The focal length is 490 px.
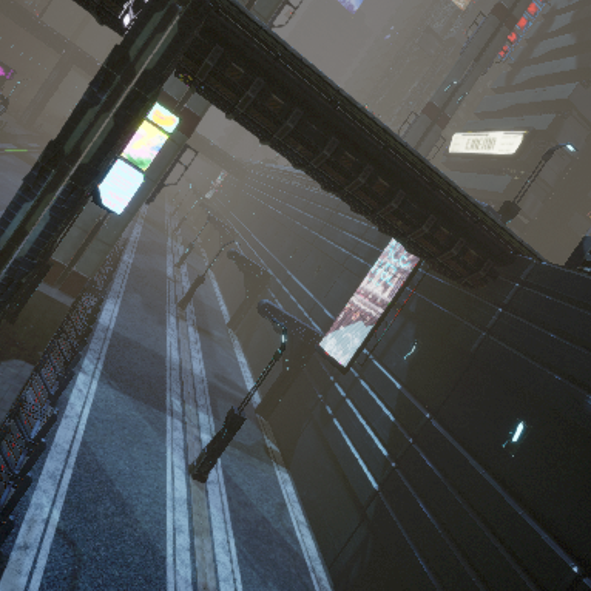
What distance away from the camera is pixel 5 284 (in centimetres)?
1318

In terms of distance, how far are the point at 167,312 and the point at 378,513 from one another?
1842 cm

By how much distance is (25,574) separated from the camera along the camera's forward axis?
10118 mm

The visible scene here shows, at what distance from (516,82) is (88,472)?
47.4 meters

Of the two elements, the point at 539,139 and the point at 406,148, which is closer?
the point at 406,148

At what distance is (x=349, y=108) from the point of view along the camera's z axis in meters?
13.6

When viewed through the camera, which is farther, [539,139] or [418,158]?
[539,139]

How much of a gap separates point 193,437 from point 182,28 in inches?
544

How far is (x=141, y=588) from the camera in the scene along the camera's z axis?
38.0ft

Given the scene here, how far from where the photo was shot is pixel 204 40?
12197 mm

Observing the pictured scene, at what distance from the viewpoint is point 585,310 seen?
13.3 meters

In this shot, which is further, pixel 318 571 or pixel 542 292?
pixel 318 571

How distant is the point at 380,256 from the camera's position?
24.0 m

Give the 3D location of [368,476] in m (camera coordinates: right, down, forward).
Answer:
(2.41, 5.84, 17.15)

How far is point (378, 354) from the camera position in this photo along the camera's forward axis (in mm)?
20436

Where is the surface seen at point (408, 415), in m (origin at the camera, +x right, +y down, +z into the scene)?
(3.74, 3.87, 16.93)

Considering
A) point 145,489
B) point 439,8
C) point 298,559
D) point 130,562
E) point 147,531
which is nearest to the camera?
point 130,562

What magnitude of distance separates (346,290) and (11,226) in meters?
16.3

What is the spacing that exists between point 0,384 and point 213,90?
33.7ft

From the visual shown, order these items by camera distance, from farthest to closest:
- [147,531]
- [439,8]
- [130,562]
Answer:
[439,8], [147,531], [130,562]

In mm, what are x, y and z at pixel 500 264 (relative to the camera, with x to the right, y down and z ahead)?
(6878, -1116, 16502)

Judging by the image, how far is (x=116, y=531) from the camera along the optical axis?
12543 mm

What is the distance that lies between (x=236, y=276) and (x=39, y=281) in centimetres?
2722
